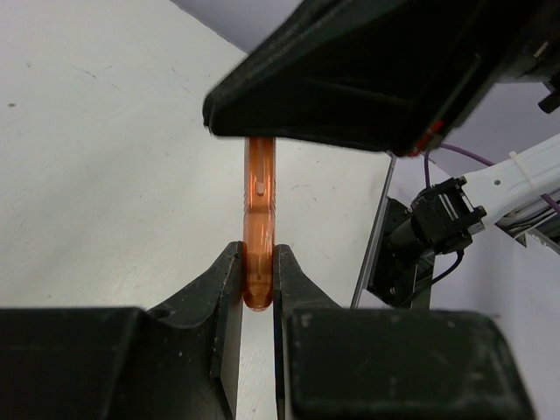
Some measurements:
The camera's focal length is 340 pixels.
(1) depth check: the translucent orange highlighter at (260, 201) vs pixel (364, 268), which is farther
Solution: Pixel (364, 268)
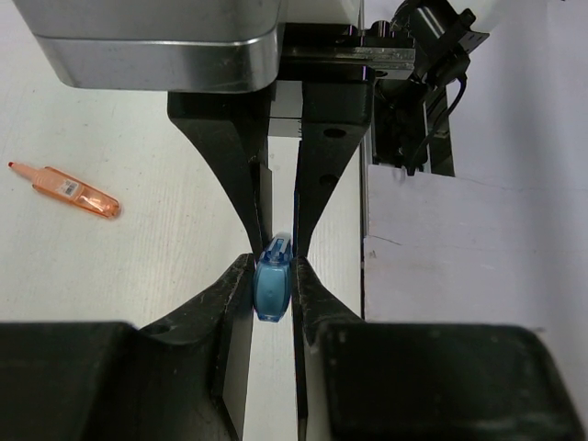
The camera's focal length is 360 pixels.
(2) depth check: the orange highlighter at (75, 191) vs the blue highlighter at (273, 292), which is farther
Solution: The orange highlighter
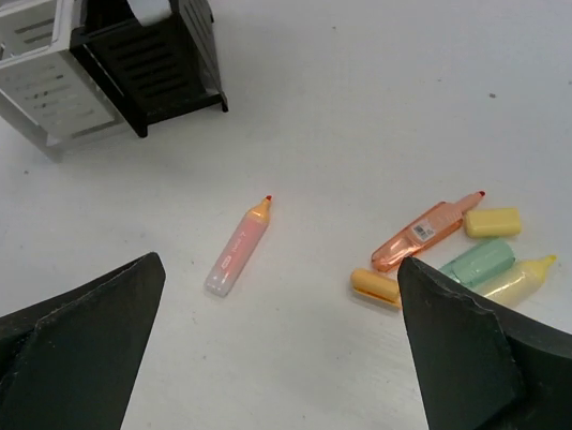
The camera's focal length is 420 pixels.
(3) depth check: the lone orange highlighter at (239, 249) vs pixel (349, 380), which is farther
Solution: The lone orange highlighter at (239, 249)
